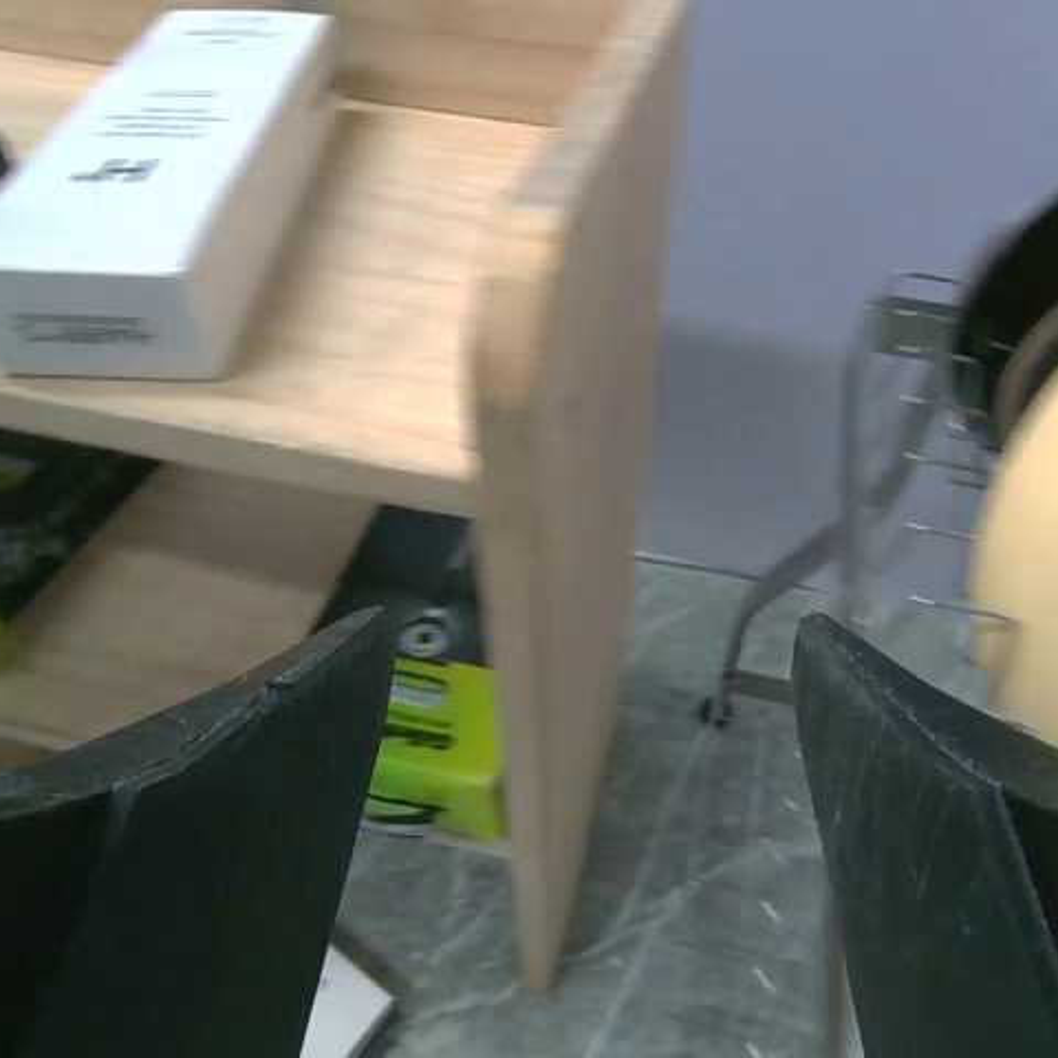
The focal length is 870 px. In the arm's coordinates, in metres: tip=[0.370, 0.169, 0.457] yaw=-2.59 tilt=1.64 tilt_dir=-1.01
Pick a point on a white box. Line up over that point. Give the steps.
White box: pixel (117, 254)
Spot straight below the gripper: below the picture
Gap right in the picture ≈ -0.113 m
Gap up in the picture ≈ 0.092 m
Picture right, in the arm's axes = (cos(yaw), sin(yaw)) = (cos(-2.59), sin(-2.59)) = (-0.852, -0.524)
Picture up, in the arm's axes = (-sin(yaw), cos(yaw)) = (0.524, -0.852)
Move = gap right * picture right + gap up * picture up = -0.113 * (-0.852, -0.524) + 0.092 * (0.524, -0.852) = (0.144, -0.019) m
New position = tip + move = (0.370, 0.169) + (0.144, -0.019) = (0.514, 0.150) m
Distance to move = sqrt(0.144^2 + (-0.019)^2) = 0.145 m
Already lined up (within 0.02 m)? 0.145 >= 0.02, so no
